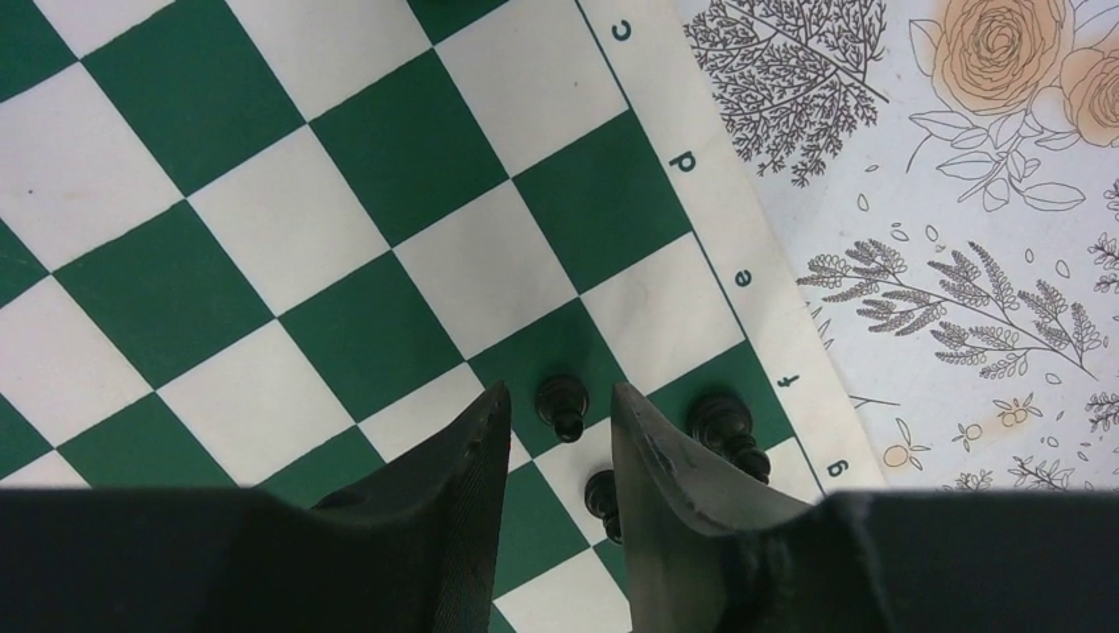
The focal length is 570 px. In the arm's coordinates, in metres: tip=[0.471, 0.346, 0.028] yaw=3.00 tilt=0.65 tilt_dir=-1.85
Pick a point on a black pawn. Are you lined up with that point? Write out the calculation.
Black pawn: at (561, 394)
Going straight down, the gripper lands at: (556, 373)
Gap right in the picture ≈ 0.001 m
Gap up in the picture ≈ -0.006 m
Picture right, in the arm's axes = (cos(yaw), sin(yaw)) = (cos(3.00), sin(3.00)) = (-0.990, 0.141)
Picture up, in the arm's axes = (-sin(yaw), cos(yaw)) = (-0.141, -0.990)
Move = gap right × picture right + gap up × picture up = 0.001 × (-0.990, 0.141) + (-0.006) × (-0.141, -0.990) = (0.000, 0.006) m
Goal = tip + move = (0.471, 0.346) + (0.000, 0.006) = (0.471, 0.352) m
Length of the move = √(0.000² + 0.006²) = 0.006 m
Lined up (within 0.02 m)? 0.006 < 0.02, so yes
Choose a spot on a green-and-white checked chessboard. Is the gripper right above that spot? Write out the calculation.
Green-and-white checked chessboard: at (355, 211)
Going straight down, the gripper lands at: (556, 373)
Gap right in the picture ≈ -0.052 m
Gap up in the picture ≈ 0.047 m
Picture right, in the arm's axes = (cos(yaw), sin(yaw)) = (cos(3.00), sin(3.00)) = (-0.990, 0.141)
Picture up, in the arm's axes = (-sin(yaw), cos(yaw)) = (-0.141, -0.990)
Move = gap right × picture right + gap up × picture up = -0.052 × (-0.990, 0.141) + 0.047 × (-0.141, -0.990) = (0.045, -0.054) m
Goal = tip + move = (0.471, 0.346) + (0.045, -0.054) = (0.516, 0.292) m
Length of the move = √(0.045² + (-0.054)²) = 0.070 m
Lined up (within 0.02 m)? 0.070 ≥ 0.02, so no
